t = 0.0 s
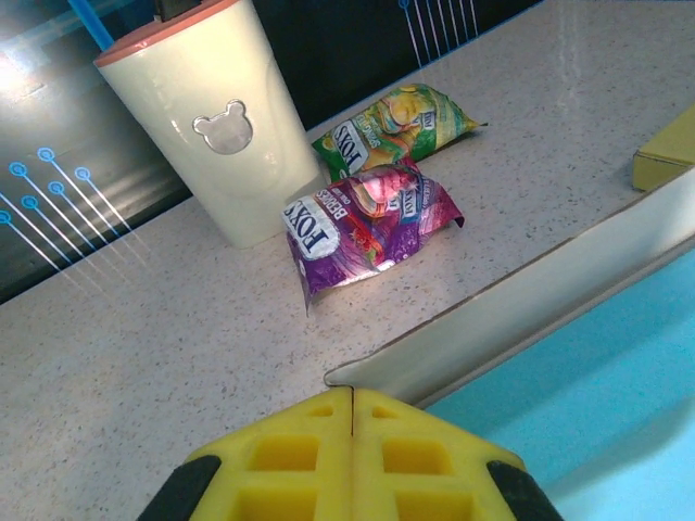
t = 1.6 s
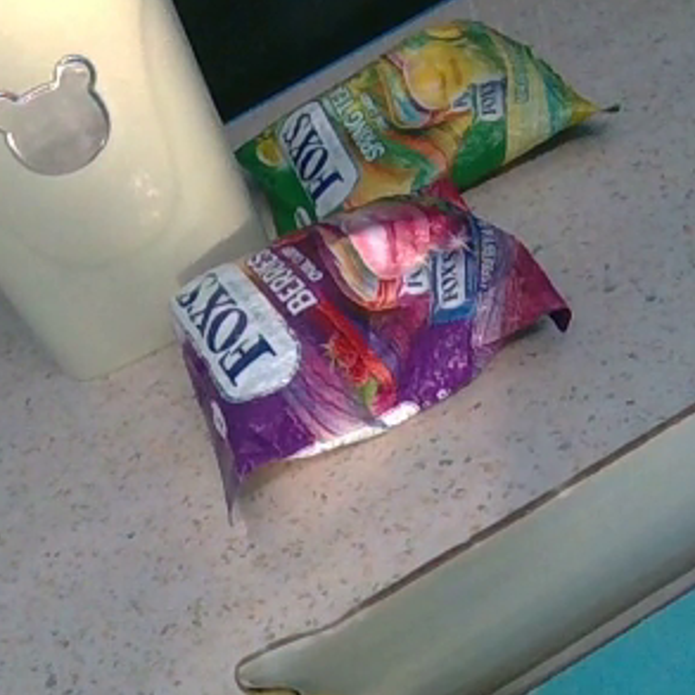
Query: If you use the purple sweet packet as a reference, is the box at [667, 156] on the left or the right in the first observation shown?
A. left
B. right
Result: B. right
